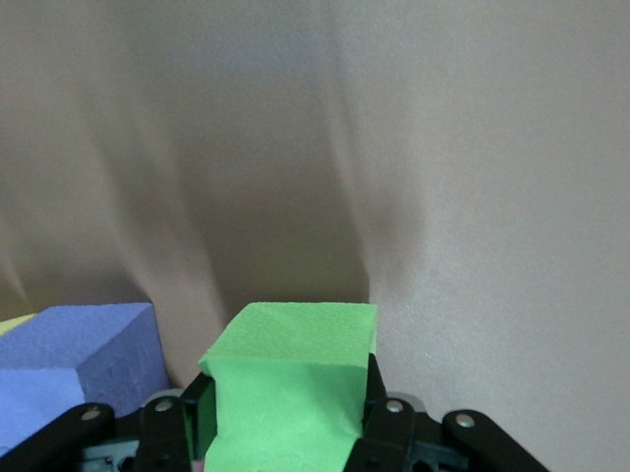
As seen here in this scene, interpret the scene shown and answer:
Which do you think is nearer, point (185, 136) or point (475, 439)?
point (475, 439)

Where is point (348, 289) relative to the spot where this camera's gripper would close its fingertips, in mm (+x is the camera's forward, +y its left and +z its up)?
(22, -25, 38)

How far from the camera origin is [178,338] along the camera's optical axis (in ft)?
0.666

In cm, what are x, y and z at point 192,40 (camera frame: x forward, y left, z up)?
(16.4, 5.4, 8.6)

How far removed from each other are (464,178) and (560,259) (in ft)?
0.192

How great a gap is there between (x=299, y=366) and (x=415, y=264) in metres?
0.081

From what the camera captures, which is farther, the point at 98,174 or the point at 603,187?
the point at 98,174

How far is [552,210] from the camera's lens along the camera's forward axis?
16.7 centimetres

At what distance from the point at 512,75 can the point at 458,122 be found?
0.027 m

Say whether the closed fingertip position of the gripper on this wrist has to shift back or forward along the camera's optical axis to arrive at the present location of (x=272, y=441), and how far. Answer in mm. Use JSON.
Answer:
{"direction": "back", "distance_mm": 32}

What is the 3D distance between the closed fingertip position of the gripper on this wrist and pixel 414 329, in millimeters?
65

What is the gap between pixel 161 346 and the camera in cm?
20.5

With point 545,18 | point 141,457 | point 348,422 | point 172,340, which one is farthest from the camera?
point 172,340

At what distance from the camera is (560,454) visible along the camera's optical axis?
0.650ft

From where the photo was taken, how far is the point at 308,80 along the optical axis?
163mm

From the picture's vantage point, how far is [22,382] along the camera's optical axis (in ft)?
0.488

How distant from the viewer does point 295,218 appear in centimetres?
17.9

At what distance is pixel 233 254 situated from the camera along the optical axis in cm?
18.7

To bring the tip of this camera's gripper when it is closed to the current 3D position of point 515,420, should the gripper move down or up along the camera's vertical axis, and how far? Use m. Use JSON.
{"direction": "down", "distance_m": 0.031}

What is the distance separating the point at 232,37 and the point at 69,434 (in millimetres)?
153

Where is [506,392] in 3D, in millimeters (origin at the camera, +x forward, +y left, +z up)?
(192, -96, -78)

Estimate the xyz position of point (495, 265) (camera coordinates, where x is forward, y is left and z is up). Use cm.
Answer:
(17.6, -8.2, -1.1)

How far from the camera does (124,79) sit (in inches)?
6.71

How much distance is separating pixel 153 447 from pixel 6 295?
178mm

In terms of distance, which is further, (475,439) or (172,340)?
(172,340)

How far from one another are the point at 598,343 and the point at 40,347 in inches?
10.03

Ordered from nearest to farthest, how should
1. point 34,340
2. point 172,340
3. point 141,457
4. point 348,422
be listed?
point 141,457
point 348,422
point 34,340
point 172,340
